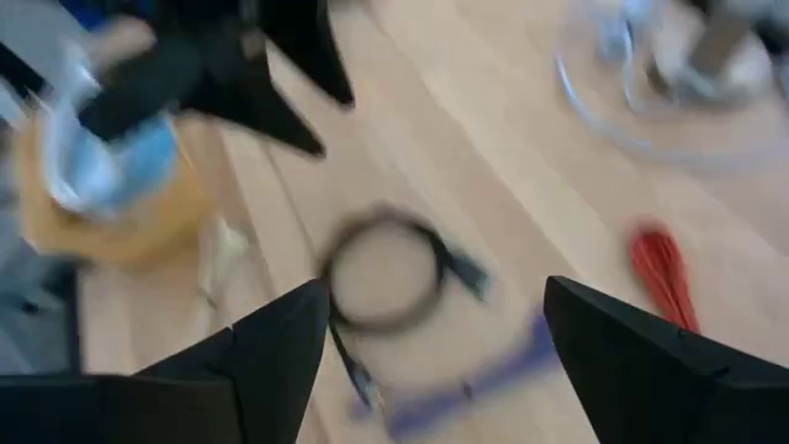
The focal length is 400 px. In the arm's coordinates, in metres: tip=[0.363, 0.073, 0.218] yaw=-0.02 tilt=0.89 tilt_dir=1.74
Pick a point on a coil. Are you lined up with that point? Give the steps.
Coil: pixel (384, 271)
Where the gripper would land if it went straight down: (474, 390)
Error right in the picture ~ -0.071 m
Error up in the picture ~ 0.101 m
Picture right, in the arm's axes = (cos(yaw), sin(yaw)) = (cos(-0.02), sin(-0.02)) = (1.000, -0.020)
Picture up, in the arm's axes = (-sin(yaw), cos(yaw)) = (0.020, 1.000)
Move = error right * picture right + error up * picture up = -0.071 * (1.000, -0.020) + 0.101 * (0.020, 1.000) = (-0.069, 0.102) m
Goal = tip + move = (0.363, 0.073) + (-0.069, 0.102) = (0.294, 0.175) m
Distance to move = sqrt((-0.069)**2 + 0.102**2) = 0.123 m
Lined up (within 0.02 m)? 0.123 >= 0.02, so no
